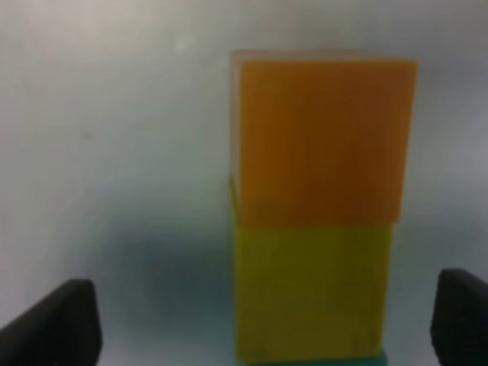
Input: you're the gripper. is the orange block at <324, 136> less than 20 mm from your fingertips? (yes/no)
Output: no
